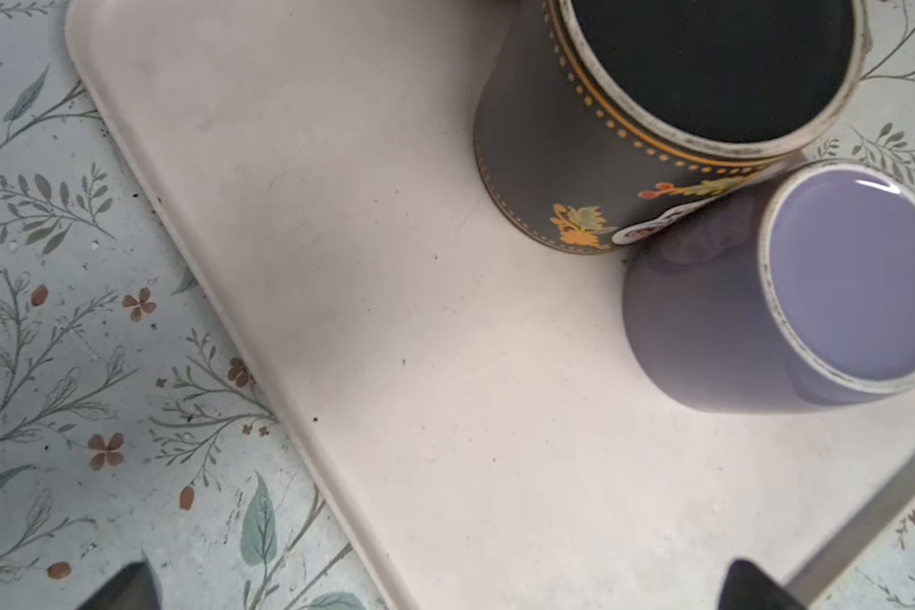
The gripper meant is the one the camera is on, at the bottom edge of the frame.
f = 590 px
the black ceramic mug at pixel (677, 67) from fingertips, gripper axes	Right: 7 centimeters / up: 6 centimeters / forward: 11 centimeters.
